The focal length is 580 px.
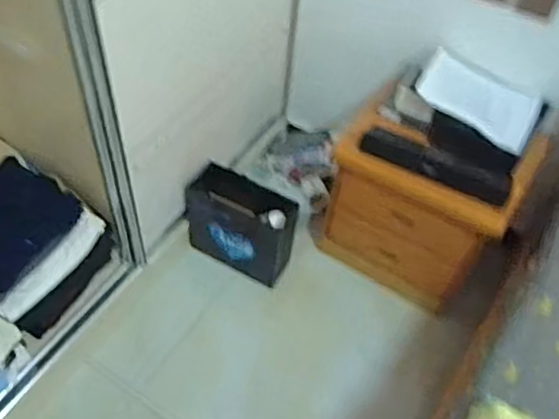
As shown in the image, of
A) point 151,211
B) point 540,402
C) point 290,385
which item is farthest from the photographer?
point 290,385

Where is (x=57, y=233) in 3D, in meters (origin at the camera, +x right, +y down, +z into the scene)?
(-0.615, 0.068, 1.539)

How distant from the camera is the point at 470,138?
1.703 metres

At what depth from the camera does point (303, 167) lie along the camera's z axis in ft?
7.190

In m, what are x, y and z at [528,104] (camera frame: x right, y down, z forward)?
(0.692, -0.293, 1.717)

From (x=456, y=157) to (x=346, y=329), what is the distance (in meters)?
0.648

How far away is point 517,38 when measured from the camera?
176.0 centimetres

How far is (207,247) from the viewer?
6.270 feet

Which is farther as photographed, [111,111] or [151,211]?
[151,211]

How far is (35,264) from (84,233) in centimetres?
15.5

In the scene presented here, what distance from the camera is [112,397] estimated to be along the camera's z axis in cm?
177.2

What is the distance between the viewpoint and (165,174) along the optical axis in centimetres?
169.7

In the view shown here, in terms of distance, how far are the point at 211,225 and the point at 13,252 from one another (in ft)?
2.005

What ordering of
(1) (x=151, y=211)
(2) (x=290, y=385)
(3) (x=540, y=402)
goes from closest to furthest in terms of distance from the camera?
(3) (x=540, y=402)
(1) (x=151, y=211)
(2) (x=290, y=385)

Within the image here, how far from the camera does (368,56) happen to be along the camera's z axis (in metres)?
2.064

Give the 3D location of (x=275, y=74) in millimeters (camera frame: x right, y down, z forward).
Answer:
(-20, -472, 2052)

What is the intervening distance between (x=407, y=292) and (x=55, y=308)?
43.53 inches

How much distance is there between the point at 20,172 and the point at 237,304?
0.817 meters

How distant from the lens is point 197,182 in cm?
183.8

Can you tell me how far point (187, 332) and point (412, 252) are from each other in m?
0.766

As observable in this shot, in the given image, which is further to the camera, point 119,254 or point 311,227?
point 311,227

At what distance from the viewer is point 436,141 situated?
5.717 ft

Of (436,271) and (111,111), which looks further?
(436,271)
